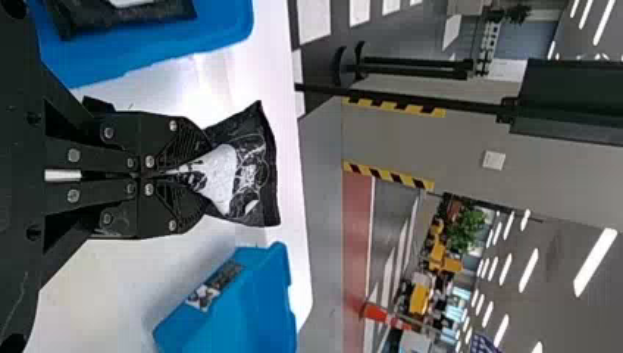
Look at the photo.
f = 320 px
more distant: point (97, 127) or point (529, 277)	point (529, 277)
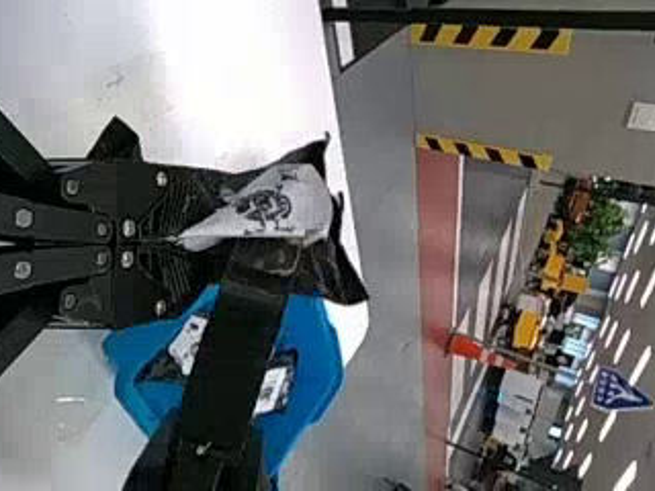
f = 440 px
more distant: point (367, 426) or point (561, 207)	point (561, 207)
